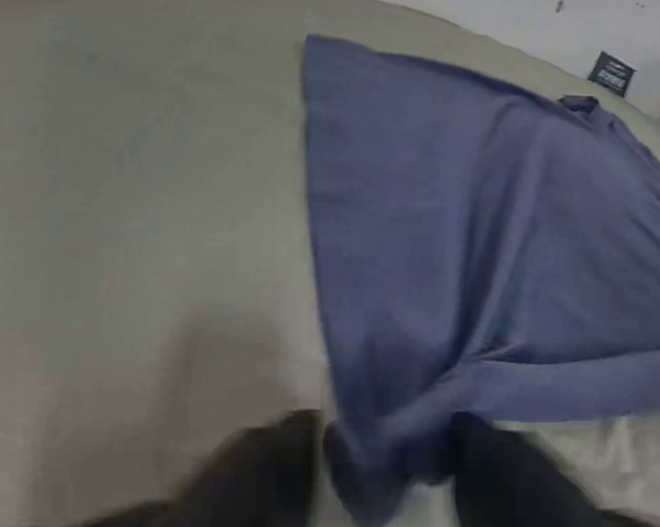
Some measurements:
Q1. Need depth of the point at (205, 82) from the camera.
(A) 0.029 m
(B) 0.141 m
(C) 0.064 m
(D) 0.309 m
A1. (D) 0.309 m

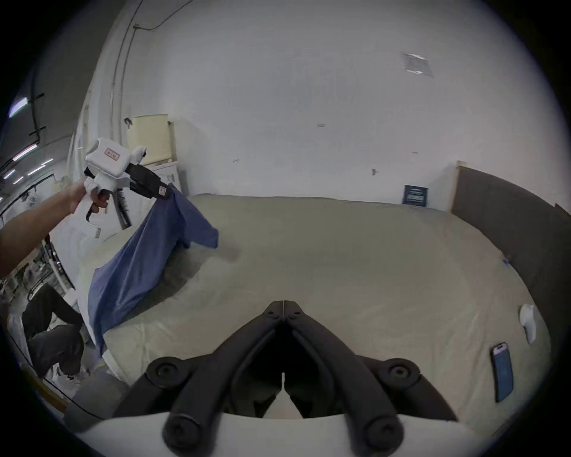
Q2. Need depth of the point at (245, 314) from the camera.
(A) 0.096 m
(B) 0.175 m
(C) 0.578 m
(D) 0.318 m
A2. (D) 0.318 m

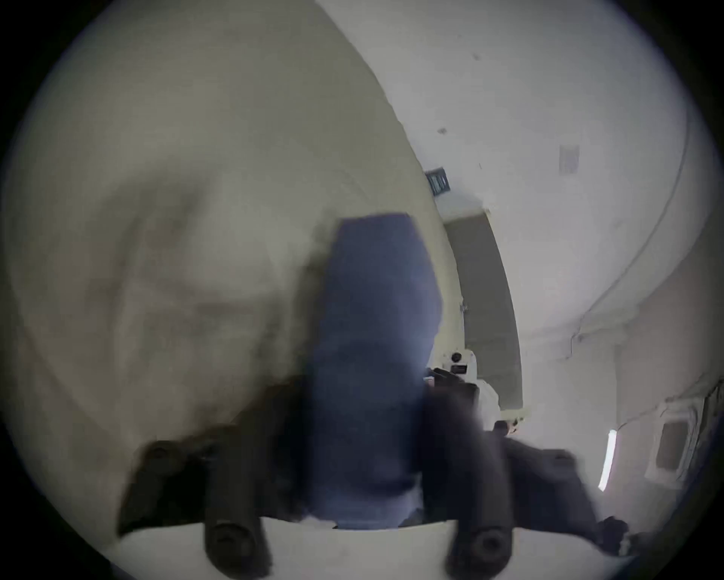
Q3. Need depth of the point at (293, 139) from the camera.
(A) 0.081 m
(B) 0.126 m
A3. (B) 0.126 m

